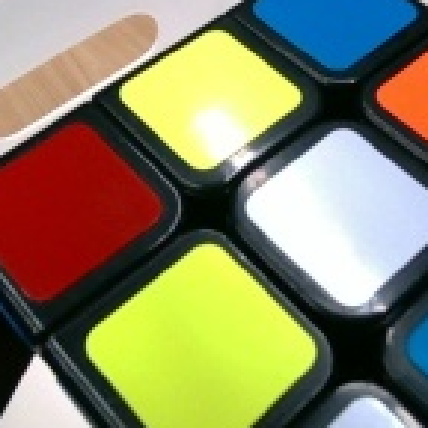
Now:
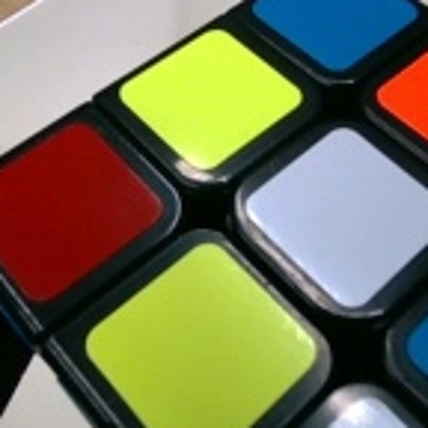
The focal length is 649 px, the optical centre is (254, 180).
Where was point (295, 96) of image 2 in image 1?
moved
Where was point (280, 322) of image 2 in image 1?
moved
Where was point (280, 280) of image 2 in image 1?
moved
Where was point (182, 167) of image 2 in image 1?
moved
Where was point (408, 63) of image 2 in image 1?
moved
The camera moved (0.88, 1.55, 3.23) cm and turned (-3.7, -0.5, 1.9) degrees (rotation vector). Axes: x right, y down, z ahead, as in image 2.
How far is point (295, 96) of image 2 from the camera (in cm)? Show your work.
Match in image 1: it moved, so can't triangulate
Depth by eye ~ 7.7 cm
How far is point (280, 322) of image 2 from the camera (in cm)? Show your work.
Match in image 1: it moved, so can't triangulate
Depth by eye ~ 6.3 cm
